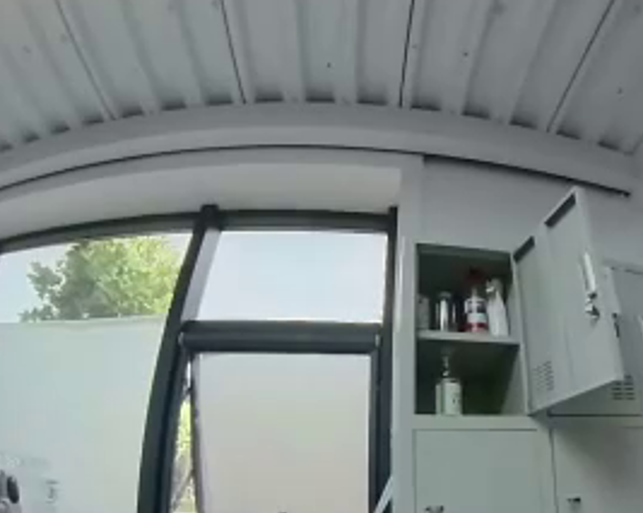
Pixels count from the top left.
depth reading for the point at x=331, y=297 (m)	1.739
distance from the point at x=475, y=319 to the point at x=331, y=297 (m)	0.944
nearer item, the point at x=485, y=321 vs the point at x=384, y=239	point at x=485, y=321
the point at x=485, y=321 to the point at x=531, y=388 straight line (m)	0.251
